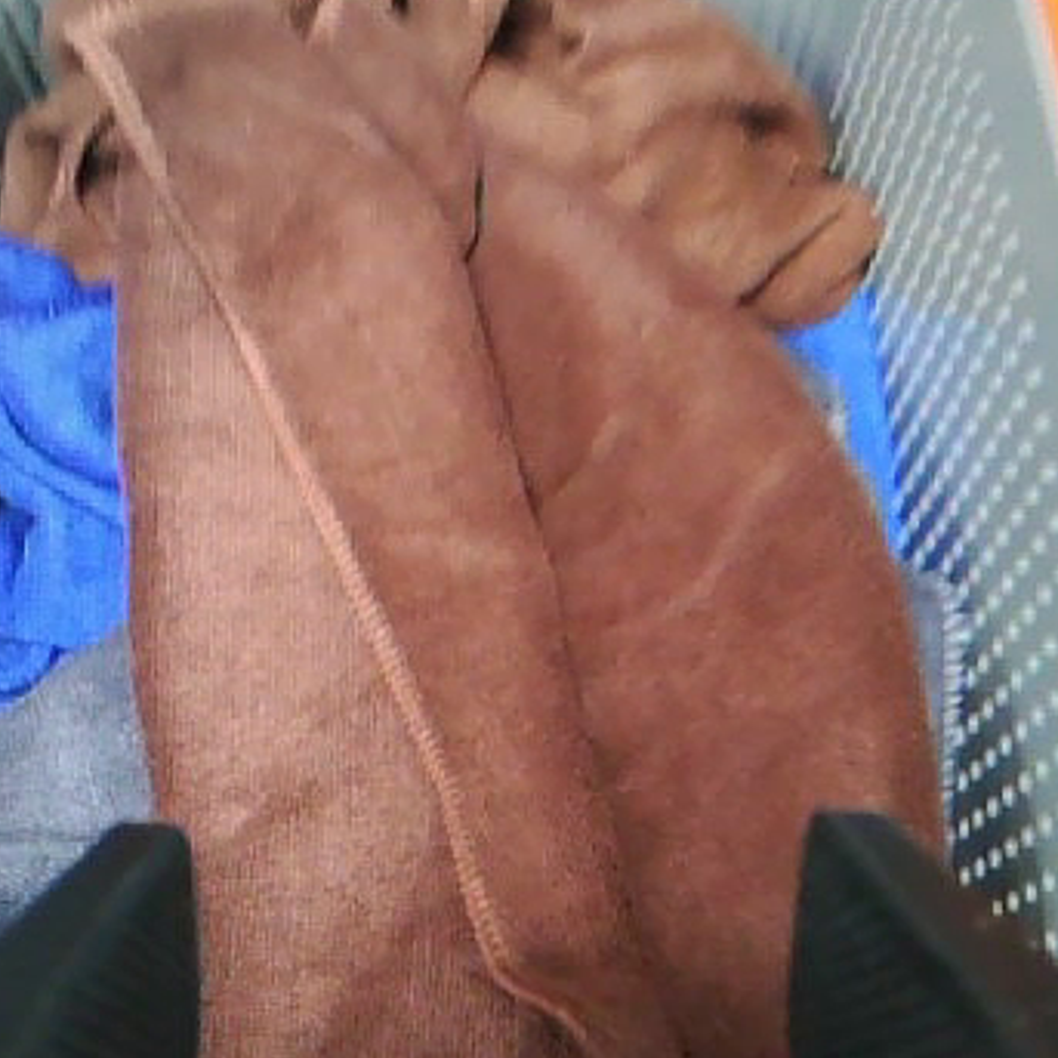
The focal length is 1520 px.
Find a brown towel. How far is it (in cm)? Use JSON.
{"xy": [516, 603], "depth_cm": 32.5}
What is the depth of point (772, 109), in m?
0.40
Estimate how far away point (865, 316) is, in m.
0.40
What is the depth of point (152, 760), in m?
0.31
